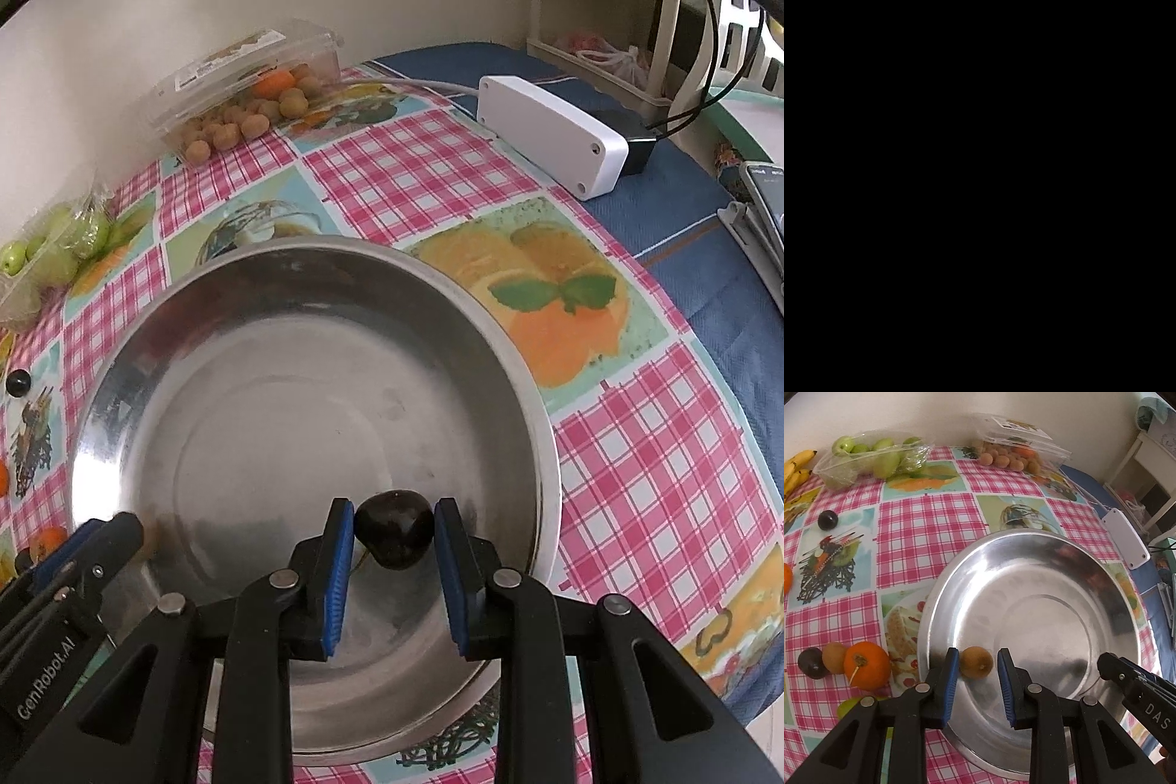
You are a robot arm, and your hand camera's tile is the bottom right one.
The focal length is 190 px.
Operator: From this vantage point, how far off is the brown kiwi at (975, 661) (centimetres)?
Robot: Around 12.4 cm.
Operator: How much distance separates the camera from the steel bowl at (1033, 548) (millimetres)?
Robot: Around 186 mm.
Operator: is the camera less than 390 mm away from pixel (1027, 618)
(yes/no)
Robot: Yes.
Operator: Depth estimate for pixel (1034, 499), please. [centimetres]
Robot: Around 26.0 cm.
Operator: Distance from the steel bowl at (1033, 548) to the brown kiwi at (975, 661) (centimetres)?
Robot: Around 12.7 cm.
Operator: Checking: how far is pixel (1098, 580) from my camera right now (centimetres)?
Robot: Around 19.2 cm.
